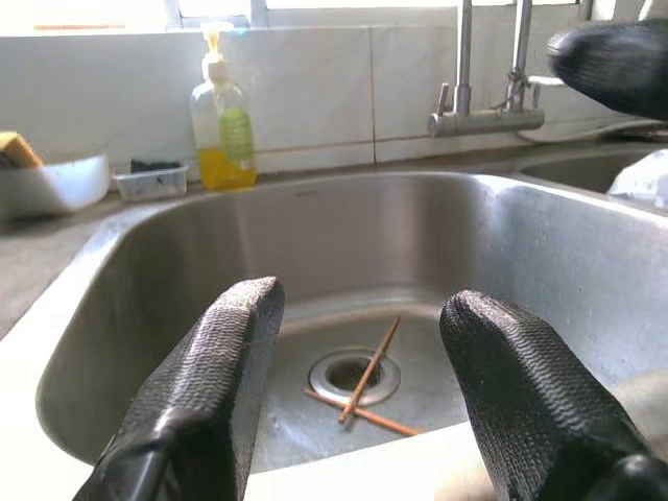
How far is the spot at (23, 216) from where the picture was taken? (Unit: meters) Round it.
=> Around 0.42 metres.
How much distance separates the camera from the spot at (251, 50)? (Unit: meters) Round it.
=> Around 0.53 metres.
Where along the depth axis is the spot at (530, 354), counting from the camera? (Unit: meters) Round it.
=> Around 0.07 metres.
Using depth, how far is the spot at (311, 73) from the spot at (530, 354)? (Unit: meters) Round it.
=> Around 0.55 metres.
Tell me how far into the scene the spot at (402, 334) sits, measured from the camera. (Unit: meters) Round it.
=> Around 0.54 metres.
I need to know: is the spot at (311, 73) nearer the camera than the spot at (285, 476) is? Reply YES or NO.
=> NO.
Distance of the spot at (53, 152) from the lens? (Unit: meters) Round it.
=> Around 0.50 metres.
